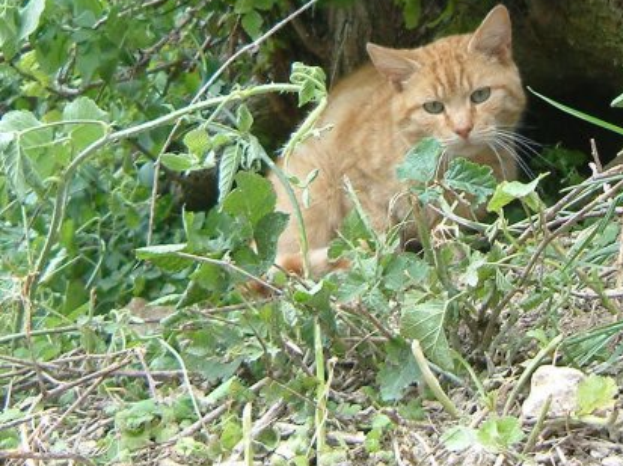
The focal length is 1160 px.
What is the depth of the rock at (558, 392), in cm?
199.4
